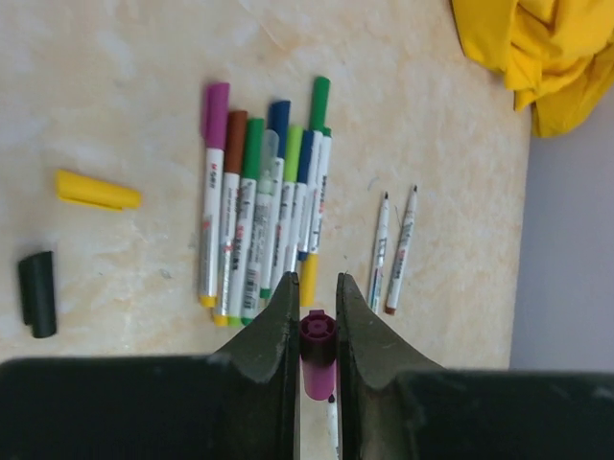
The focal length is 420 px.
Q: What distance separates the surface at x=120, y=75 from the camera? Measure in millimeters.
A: 224 millimeters
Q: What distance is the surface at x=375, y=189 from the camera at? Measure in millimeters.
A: 388 millimeters
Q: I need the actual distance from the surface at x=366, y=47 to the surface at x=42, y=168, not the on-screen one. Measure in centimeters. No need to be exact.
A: 27 centimeters
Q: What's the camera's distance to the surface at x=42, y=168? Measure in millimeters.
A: 204 millimeters
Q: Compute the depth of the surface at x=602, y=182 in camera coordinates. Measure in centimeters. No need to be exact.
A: 65 centimeters
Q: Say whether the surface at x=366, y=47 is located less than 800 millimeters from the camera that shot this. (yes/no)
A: yes
